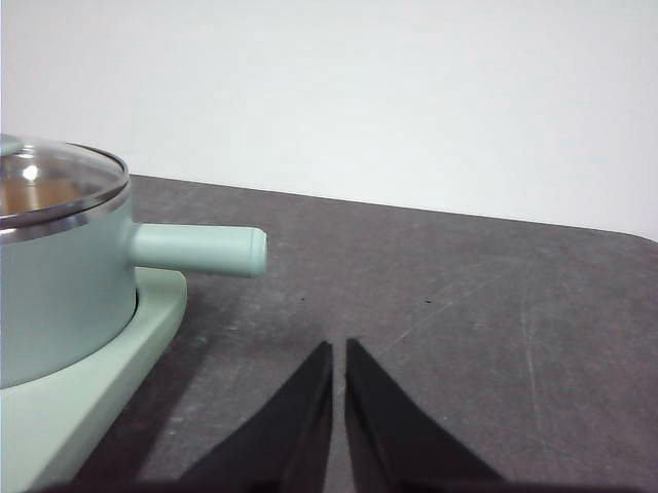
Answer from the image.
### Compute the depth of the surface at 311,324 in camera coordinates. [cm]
41.7 cm

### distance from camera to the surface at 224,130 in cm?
72.0 cm

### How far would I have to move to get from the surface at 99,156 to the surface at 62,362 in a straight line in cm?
13.6 cm

